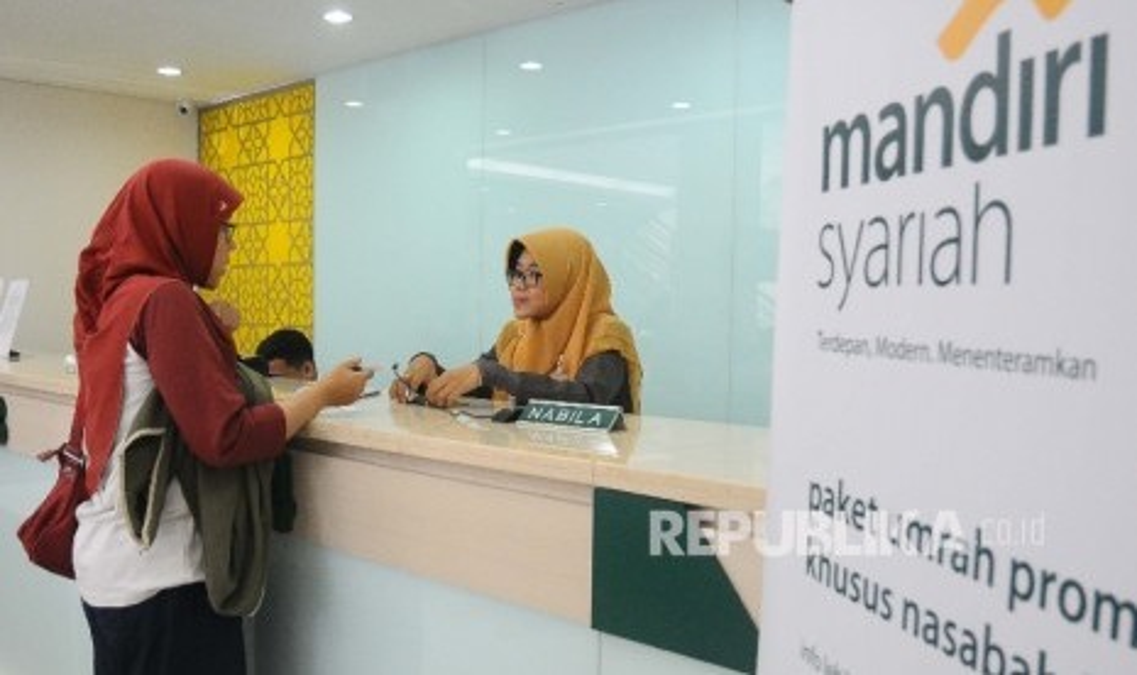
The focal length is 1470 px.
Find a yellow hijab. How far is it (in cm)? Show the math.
Location: (568, 311)
Opposite edges: (546, 231), (634, 409)
Apparent size = sqrt((634 - 546)^2 + (409 - 231)^2) = 199 px
True size: about 55.1 cm
Distance = focal length * true size / apparent size = 1470 * 55.1 / 199 = 407.0 cm
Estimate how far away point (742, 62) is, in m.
5.563
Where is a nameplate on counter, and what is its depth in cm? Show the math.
Location: (570, 416)
Opposite edges: (522, 414), (622, 419)
Apparent size = sqrt((622 - 522)^2 + (419 - 414)^2) = 100 px
True size: about 20.7 cm
Distance = focal length * true size / apparent size = 1470 * 20.7 / 100 = 304.3 cm
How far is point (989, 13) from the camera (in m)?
1.856
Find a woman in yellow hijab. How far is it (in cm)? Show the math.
Location: (546, 336)
Opposite edges: (397, 399), (610, 302)
Apparent size = sqrt((610 - 397)^2 + (399 - 302)^2) = 234 px
True size: about 64.5 cm
Distance = focal length * true size / apparent size = 1470 * 64.5 / 234 = 405.2 cm
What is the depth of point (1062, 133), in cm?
179.3
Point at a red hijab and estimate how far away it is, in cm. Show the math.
Location: (130, 272)
Opposite edges: (89, 487), (189, 162)
Apparent size = sqrt((189 - 89)^2 + (487 - 162)^2) = 340 px
True size: about 68.1 cm
Distance = focal length * true size / apparent size = 1470 * 68.1 / 340 = 294.4 cm
